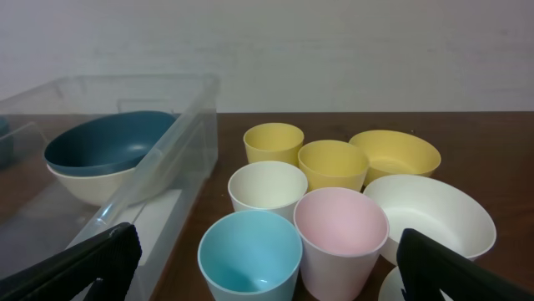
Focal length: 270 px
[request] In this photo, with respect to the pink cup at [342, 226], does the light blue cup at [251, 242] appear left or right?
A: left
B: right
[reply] A
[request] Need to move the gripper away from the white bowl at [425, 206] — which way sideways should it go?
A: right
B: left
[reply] B
